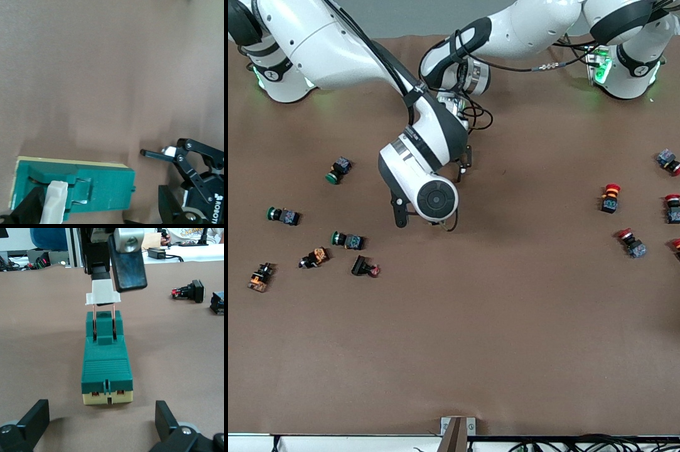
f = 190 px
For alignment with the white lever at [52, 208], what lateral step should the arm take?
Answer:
left by 3.1 centimeters
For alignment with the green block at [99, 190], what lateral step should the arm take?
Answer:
left by 0.4 centimeters
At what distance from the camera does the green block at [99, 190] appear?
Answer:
18.6 centimeters
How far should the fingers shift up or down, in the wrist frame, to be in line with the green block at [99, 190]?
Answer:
down by 1.2 centimeters
